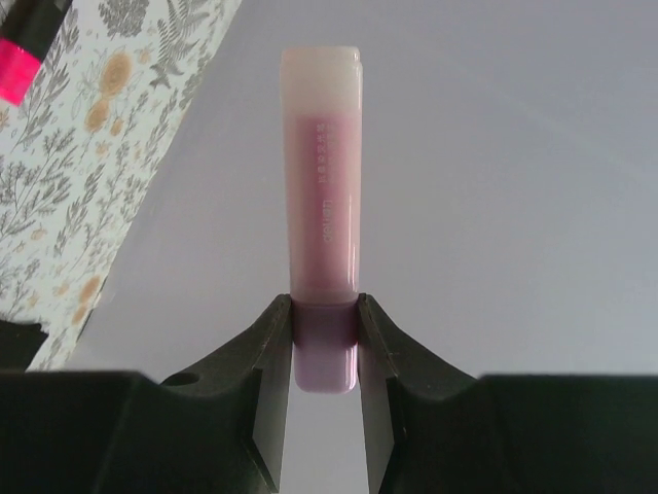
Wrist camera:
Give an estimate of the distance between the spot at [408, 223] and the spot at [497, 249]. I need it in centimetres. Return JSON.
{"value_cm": 14.0}
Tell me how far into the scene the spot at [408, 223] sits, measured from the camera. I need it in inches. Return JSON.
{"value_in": 23.6}
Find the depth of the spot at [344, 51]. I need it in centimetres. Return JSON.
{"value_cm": 10.8}
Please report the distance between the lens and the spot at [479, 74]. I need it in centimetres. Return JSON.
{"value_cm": 58.4}
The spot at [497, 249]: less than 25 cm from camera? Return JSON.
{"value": false}
